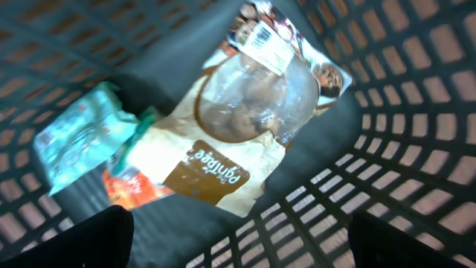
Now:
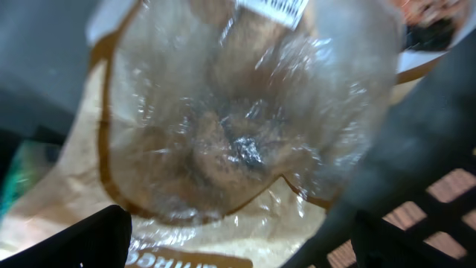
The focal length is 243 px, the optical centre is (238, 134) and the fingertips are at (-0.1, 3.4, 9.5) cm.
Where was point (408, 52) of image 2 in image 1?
[322, 96]
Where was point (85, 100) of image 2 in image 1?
[192, 89]
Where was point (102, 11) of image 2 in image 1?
[212, 58]
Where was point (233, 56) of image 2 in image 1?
[256, 82]
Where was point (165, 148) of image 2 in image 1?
[225, 111]
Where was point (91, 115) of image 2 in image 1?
[193, 95]
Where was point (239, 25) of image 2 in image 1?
[260, 71]
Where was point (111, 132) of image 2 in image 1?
[201, 103]
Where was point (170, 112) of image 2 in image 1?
[228, 99]
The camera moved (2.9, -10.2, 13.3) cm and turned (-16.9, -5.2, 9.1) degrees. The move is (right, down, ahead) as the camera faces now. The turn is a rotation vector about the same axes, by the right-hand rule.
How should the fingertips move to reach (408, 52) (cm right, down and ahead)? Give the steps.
In image 1: (322, 96)
Lens distortion: small
Corrected for the turn = (322, 96) rotated by (16.9, 5.2, -9.1) degrees = (344, -4)
Parallax in x = 344 - 408 = -64 px
Pixels from centre = 344 - 238 = 106 px
Depth = (focal length · move right - pixels from centre · move ahead) / parallax = (243 · 2.9 - 106 · 13.3) / (-64) = (704.7 - 1409.8) / (-64) = -705.1 / (-64) = 11.0 cm
Right of the camera = (x - centre x) · depth / focal length = (408 - 238) · 11.0 / 243 = 7.7 cm
Down from the camera = (y - centre y) · depth / focal length = (52 - 134) · 11.0 / 243 = -3.7 cm
Offset = (right, down, depth) - fingertips = (7.7, -3.7, 11.0) - (-0.1, 3.4, 9.5) = (7.8, -7.1, 1.5) cm
Would the fingertips close on that exact spot? no
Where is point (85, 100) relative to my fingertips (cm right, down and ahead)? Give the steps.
In image 1: (192, 89)
Lens distortion: small
Corrected for the turn = (192, 89) rotated by (16.9, 5.2, -9.1) degrees = (198, 17)
Parallax in x = 198 - 85 = 113 px
Pixels from centre = 198 - 238 = -40 px
Depth = (focal length · move right - pixels from centre · move ahead) / parallax = (243 · 2.9 - (-40) · 13.3) / 113 = (704.7 - (-532)) / 113 = 1236.7 / 113 = 10.9 cm
Right of the camera = (x - centre x) · depth / focal length = (85 - 238) · 10.9 / 243 = -6.9 cm
Down from the camera = (y - centre y) · depth / focal length = (100 - 134) · 10.9 / 243 = -1.5 cm
Offset = (right, down, depth) - fingertips = (-6.9, -1.5, 10.9) - (-0.1, 3.4, 9.5) = (-6.8, -4.9, 1.4) cm
Would the fingertips close on that exact spot? no
